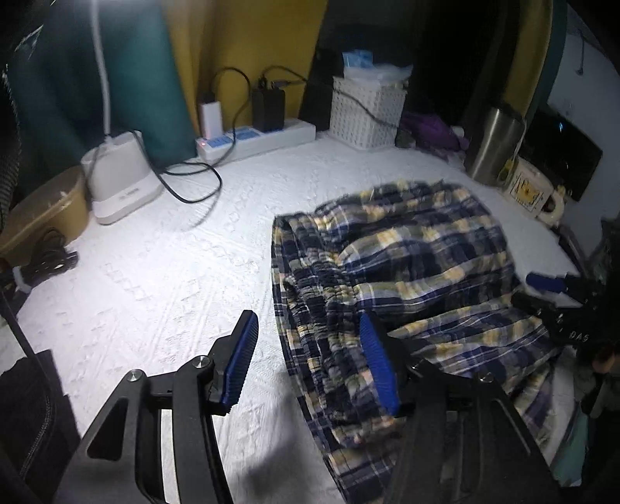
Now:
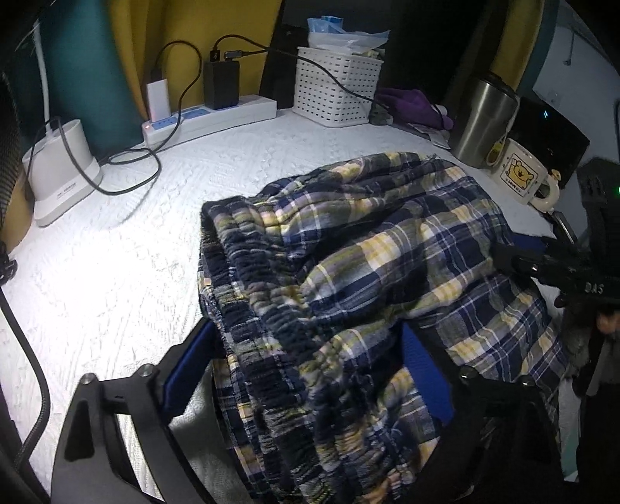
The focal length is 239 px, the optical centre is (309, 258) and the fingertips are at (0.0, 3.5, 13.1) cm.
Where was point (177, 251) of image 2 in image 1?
[251, 251]
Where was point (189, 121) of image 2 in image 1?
[243, 142]
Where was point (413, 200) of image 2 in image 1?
[422, 214]
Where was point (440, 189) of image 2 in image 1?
[448, 205]
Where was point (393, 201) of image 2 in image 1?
[404, 213]
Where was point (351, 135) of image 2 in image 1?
[381, 159]
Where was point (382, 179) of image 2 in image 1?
[392, 197]
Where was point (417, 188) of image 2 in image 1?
[427, 204]
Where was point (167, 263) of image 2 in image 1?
[244, 260]
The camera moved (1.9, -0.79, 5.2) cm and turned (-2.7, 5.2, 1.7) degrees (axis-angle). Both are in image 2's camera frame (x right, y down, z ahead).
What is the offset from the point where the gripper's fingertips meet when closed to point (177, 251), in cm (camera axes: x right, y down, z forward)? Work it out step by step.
Match in image 1: (251, 251)
Lens distortion: too large to triangulate
Depth by eye ≈ 13.7 cm
Right of the camera ≈ -8.5 cm
Down from the camera ≈ -0.5 cm
From the fingertips = (right, down, depth) - fingertips = (-8.5, -0.5, 13.7) - (0.0, 3.5, 13.1) = (-8.5, -4.0, 0.6) cm
Would the fingertips close on that exact spot? no
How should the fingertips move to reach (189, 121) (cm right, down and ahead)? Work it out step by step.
Match in image 1: (243, 142)
Lens distortion: too large to triangulate
Depth by eye ≈ 22.1 cm
Right of the camera ≈ -14.0 cm
Down from the camera ≈ -16.0 cm
From the fingertips = (right, down, depth) - fingertips = (-14.0, -16.0, 22.1) - (0.0, 3.5, 13.1) = (-14.0, -19.5, 9.0) cm
Would the fingertips close on that exact spot? no
